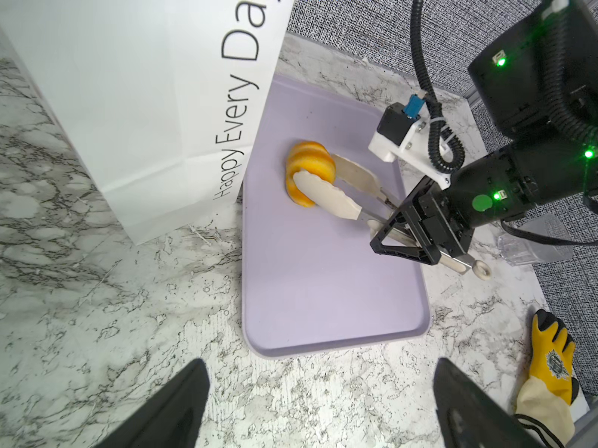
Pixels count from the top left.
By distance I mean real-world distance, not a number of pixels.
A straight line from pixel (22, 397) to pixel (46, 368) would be 1.9 centimetres long.
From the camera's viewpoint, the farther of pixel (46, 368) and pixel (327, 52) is pixel (327, 52).
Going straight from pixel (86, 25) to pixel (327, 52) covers 48.1 centimetres.
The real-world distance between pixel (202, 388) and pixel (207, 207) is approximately 20.3 centimetres.
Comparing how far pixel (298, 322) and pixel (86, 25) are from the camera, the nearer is pixel (86, 25).
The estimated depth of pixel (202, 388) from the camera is 9.3 centimetres.
